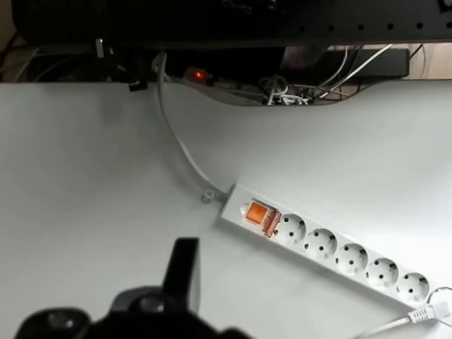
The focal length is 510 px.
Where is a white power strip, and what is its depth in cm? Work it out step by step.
Location: (279, 224)
Edges: (228, 200), (428, 295)
Size in pixels = √((428 - 228)² + (295 - 200)²) = 221 px
True size ≈ 28.5 cm
Depth = focal length · true size / size in pixels = 510 · 28.5 / 221 = 65.8 cm
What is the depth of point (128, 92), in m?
0.649
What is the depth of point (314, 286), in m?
0.678
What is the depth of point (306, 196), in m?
0.662
